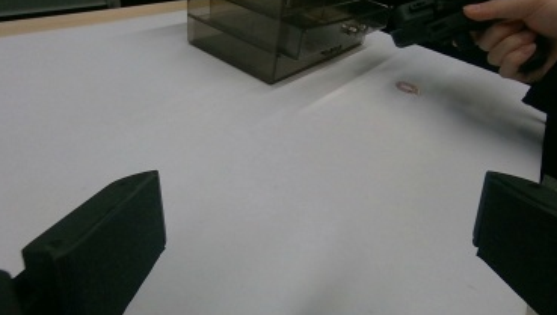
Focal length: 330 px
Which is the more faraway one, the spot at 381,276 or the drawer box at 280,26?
the drawer box at 280,26
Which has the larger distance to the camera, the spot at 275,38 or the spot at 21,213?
the spot at 275,38
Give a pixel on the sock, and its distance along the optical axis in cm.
not found
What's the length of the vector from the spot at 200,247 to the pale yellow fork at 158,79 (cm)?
no pale yellow fork in view
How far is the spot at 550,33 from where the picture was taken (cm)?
~32.4 cm
